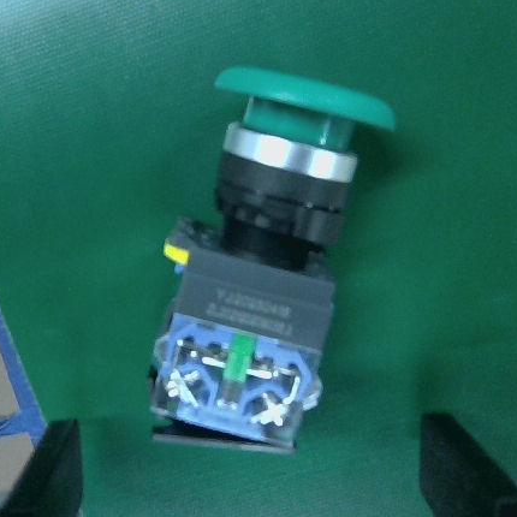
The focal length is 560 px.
Relative to the gripper, the finely ribbed dark-green belt near (60, 120) is on the left.
The arm brings its fingertips to the green button near (269, 289) by translating the gripper 1 millimeter right, 52 millimeters up and 46 millimeters back.
To bring the jaws onto the finely ribbed dark-green belt near (60, 120) vertically in the wrist view, the gripper should travel 87 millimeters up.
